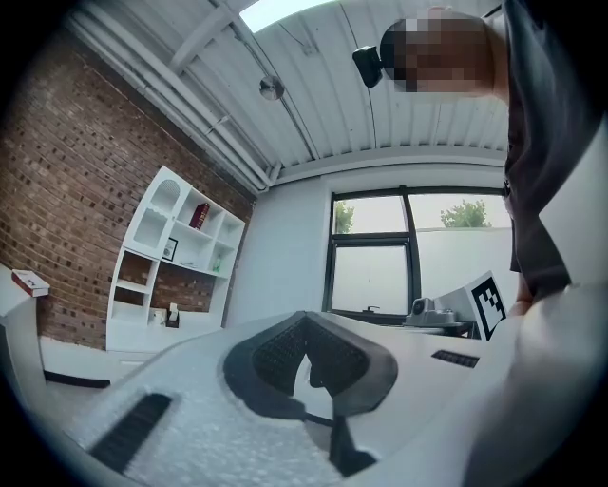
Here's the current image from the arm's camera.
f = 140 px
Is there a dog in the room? No, there isn't.
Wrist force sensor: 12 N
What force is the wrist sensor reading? The wrist force sensor reads 12 N.
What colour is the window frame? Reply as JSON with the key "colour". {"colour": "black"}
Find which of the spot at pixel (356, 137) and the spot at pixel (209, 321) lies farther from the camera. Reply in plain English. I'd go with the spot at pixel (356, 137).
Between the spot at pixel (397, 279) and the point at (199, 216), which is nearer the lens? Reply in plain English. Going with the point at (199, 216).
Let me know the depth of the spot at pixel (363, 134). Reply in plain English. The spot at pixel (363, 134) sits about 4.5 feet away.
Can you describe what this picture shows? A fisheye view of a bright room with a brick wall, white shelves, a window and a person in dark clothing standing at the right, with pale gripper parts in the foreground.
